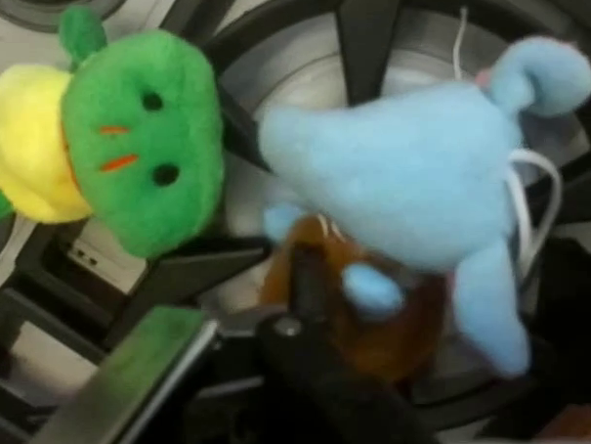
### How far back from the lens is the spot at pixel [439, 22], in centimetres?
around 15.9 cm

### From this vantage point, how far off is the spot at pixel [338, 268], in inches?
around 5.9 in

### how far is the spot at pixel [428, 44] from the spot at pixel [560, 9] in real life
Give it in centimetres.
around 2.9 cm

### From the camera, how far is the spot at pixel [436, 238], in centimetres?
around 13.5 cm

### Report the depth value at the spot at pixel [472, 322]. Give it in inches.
around 5.4 in

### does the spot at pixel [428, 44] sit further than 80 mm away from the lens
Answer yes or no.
yes

